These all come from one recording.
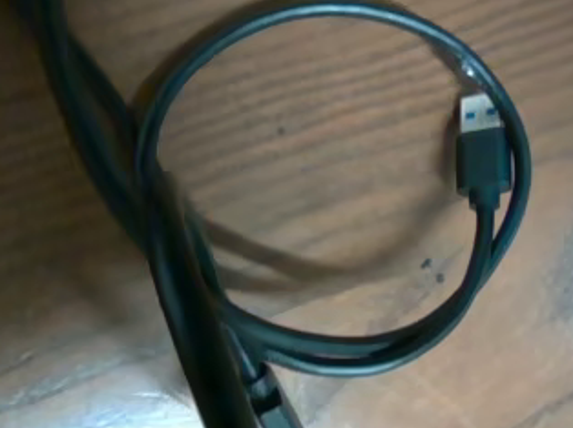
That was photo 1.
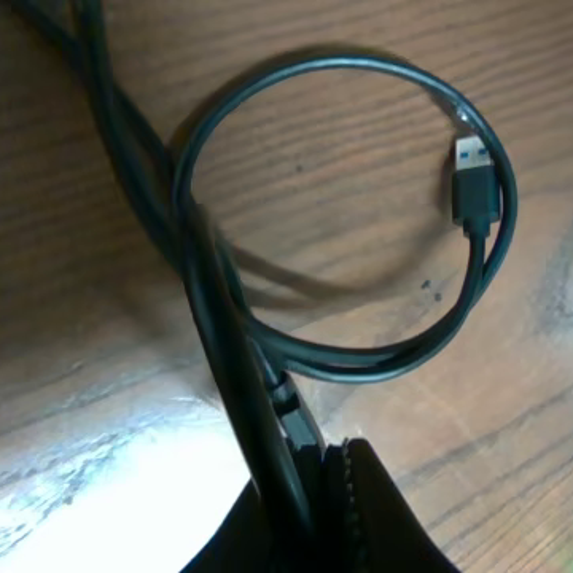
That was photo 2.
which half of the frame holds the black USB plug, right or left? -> Right.
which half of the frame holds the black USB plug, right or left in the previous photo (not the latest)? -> Right.
